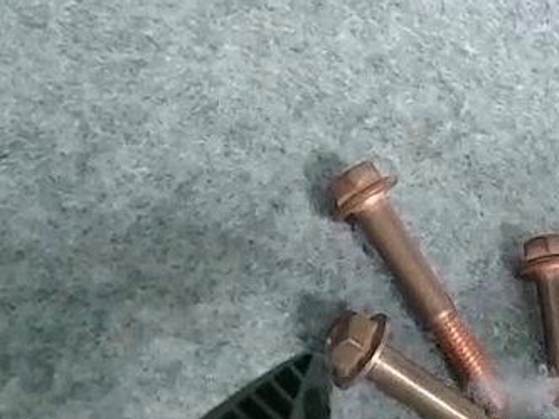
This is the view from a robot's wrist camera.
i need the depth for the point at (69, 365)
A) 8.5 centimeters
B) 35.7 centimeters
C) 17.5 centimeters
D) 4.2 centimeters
C) 17.5 centimeters
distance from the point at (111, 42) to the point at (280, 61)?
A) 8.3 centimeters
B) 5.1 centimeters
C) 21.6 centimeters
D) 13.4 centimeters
B) 5.1 centimeters
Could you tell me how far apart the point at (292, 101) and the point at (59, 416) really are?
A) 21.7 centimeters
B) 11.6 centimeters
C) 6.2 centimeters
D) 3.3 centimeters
B) 11.6 centimeters
